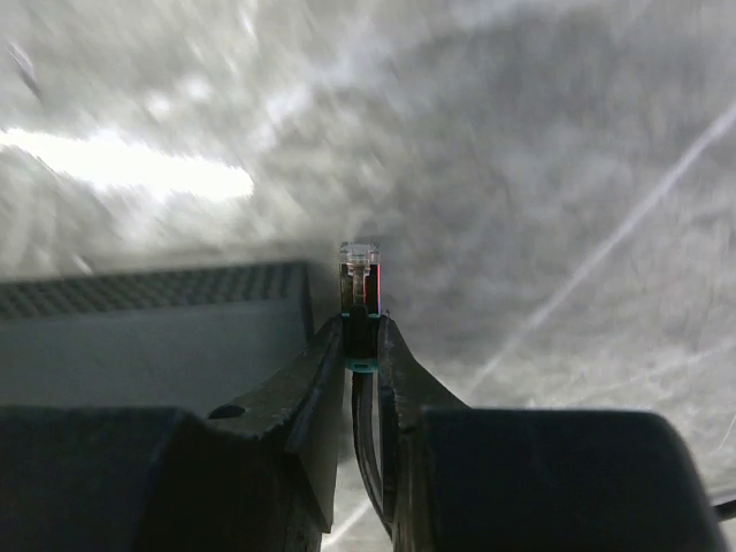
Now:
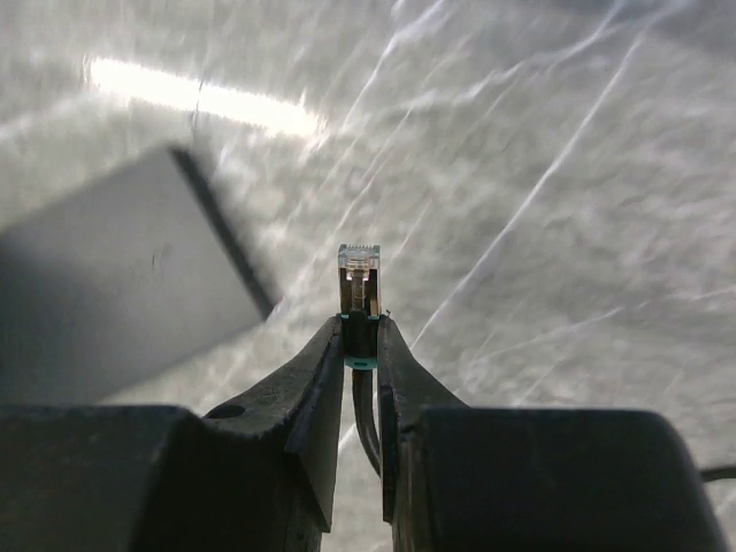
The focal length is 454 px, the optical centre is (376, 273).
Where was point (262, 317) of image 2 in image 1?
hidden
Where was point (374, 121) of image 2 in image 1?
[400, 52]
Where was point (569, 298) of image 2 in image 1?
[697, 322]
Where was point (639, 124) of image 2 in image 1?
out of view
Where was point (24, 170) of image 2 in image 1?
out of view
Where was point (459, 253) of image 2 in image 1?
[541, 274]
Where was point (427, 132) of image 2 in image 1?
[502, 71]
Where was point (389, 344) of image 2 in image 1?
on the gripper
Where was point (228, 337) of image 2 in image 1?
hidden
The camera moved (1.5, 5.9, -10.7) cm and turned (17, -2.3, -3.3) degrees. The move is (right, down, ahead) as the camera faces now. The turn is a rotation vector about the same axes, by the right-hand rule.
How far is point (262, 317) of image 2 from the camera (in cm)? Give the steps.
Match in image 1: hidden, so can't triangulate
Estimated depth ≈ 23.2 cm
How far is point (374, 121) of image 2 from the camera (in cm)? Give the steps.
Match in image 1: (400, 52)
Lens distortion: small
Without the rotation = (400, 52) rotated by (-17, 2.3, 3.3) degrees = (423, 203)
Parallax in y = 203 − 121 = 82 px
Pixels from centre = 203 − 273 = -70 px
Depth = (focal length × move down − pixels from centre × move ahead) ÷ parallax = (454 × 5.9 − (-70) × (-10.7)) ÷ 82 = (2678.6 − 749) ÷ 82 = 1929.6 ÷ 82 = 23.5 cm
